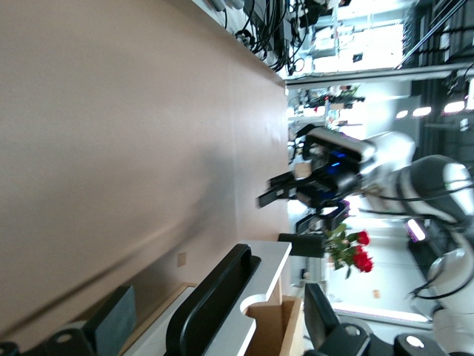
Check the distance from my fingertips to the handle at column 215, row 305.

Approx. 12.5 centimeters.

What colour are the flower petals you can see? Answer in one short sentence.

The petals are red.

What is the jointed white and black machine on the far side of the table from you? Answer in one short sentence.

It is a robot arm.

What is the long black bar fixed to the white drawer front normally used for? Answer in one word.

Pulling

